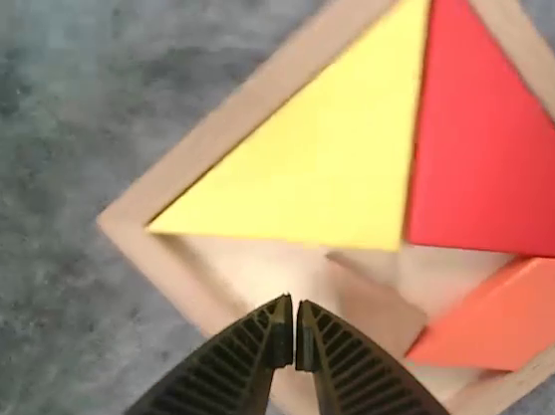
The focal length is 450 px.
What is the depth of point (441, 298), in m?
0.137
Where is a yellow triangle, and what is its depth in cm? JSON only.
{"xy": [317, 176], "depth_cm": 12.1}
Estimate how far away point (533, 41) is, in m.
0.116
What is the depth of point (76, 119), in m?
0.128
